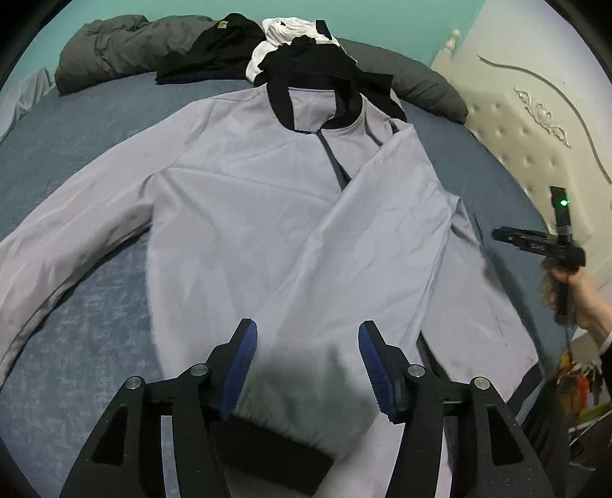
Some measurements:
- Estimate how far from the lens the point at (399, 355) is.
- Around 0.085 m.
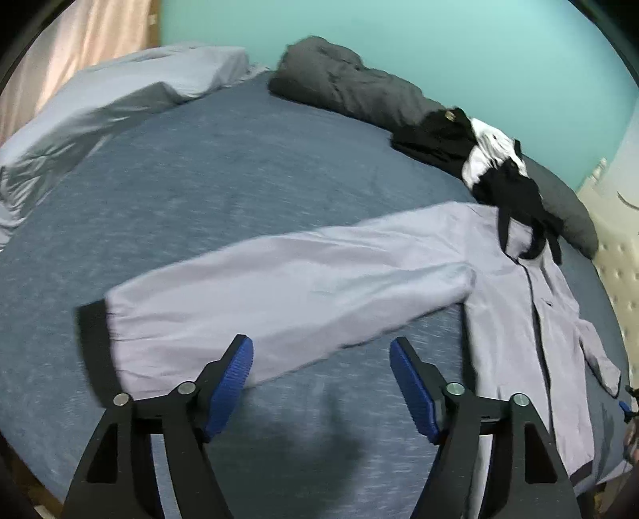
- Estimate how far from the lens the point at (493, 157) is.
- Around 0.564 m.
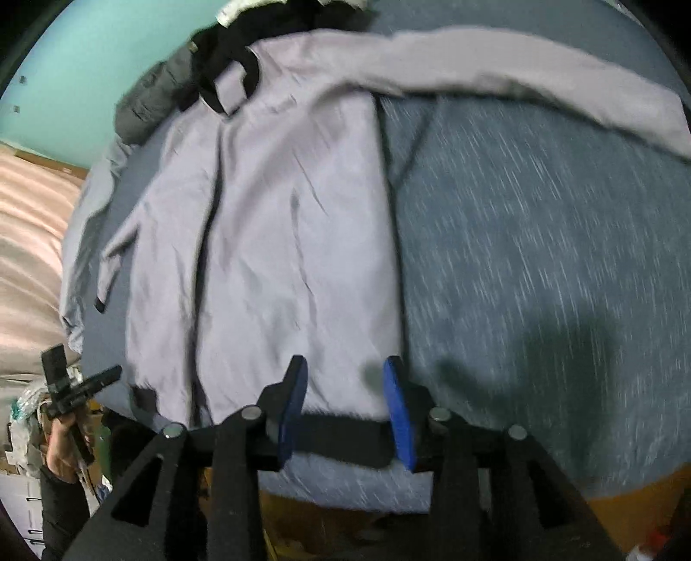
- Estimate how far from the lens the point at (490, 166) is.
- Around 0.174 m.
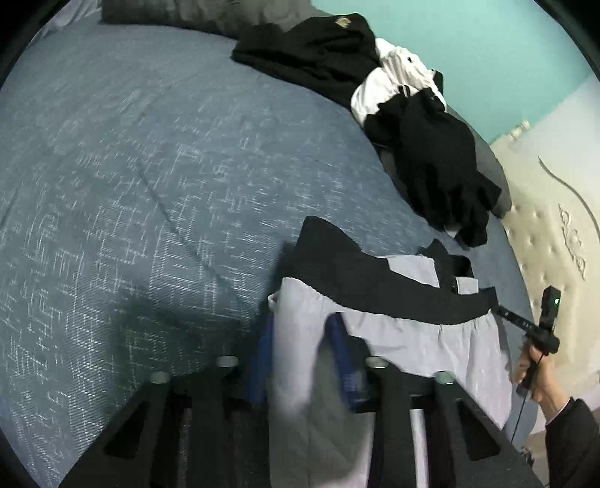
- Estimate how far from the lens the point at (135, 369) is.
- Around 0.081 m.
